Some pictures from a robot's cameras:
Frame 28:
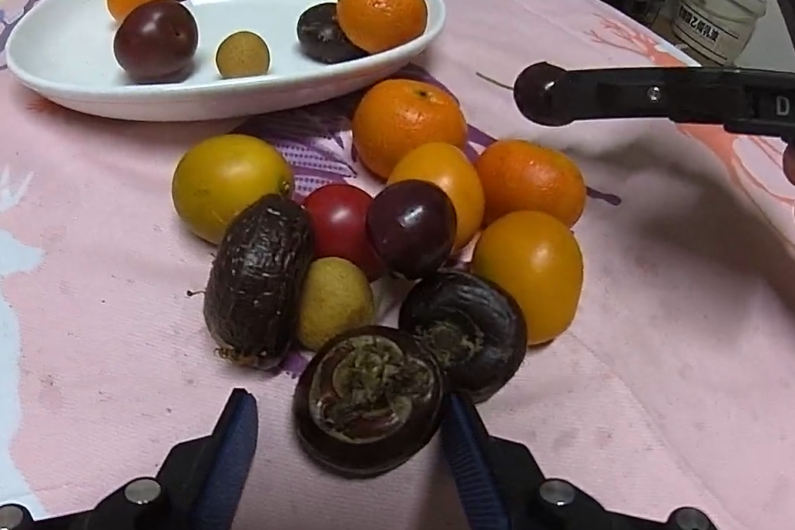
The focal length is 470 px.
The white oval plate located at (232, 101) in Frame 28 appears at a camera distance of 16.7 centimetres.
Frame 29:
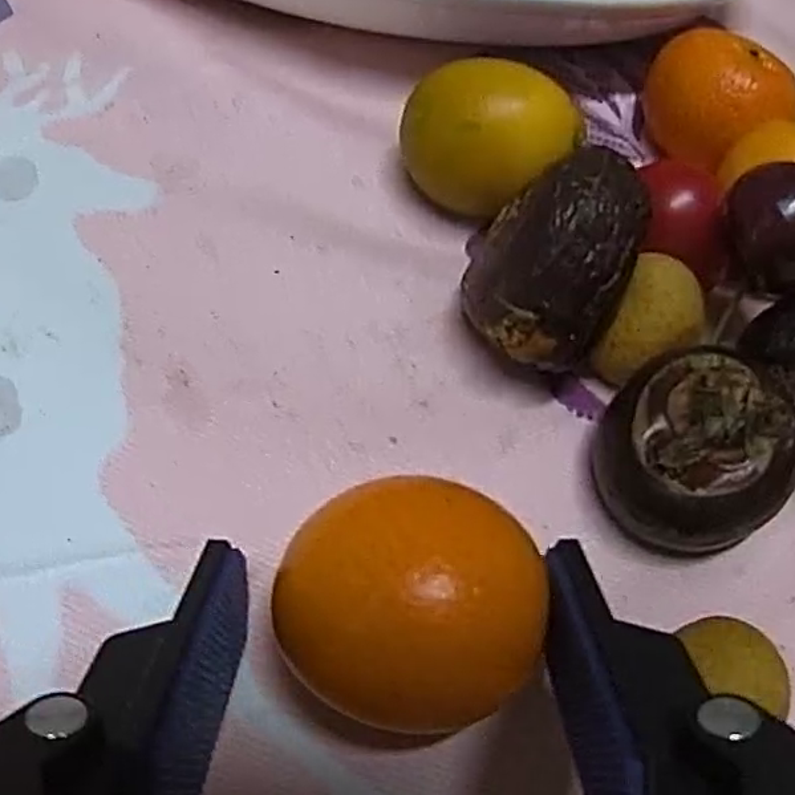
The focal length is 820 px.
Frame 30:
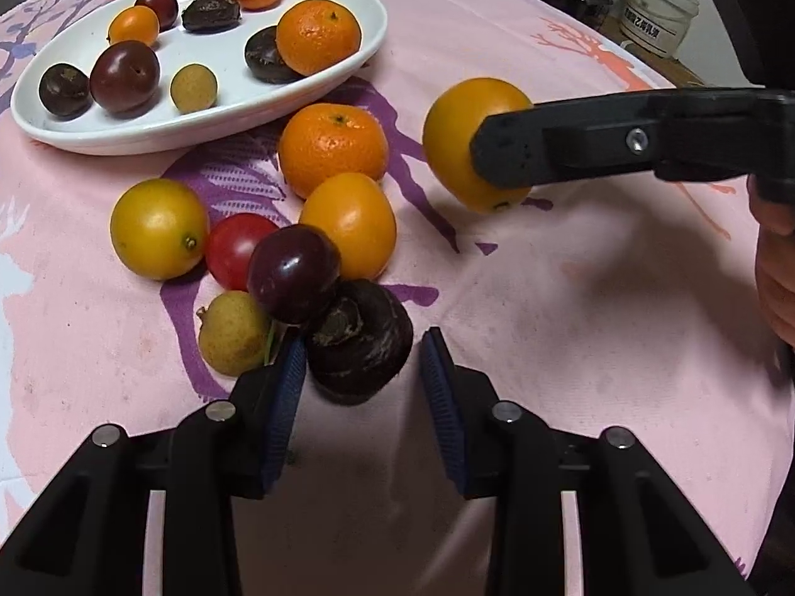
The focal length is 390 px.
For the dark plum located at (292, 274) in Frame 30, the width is 2.4 centimetres.
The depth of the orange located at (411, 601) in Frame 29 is 9.9 centimetres.
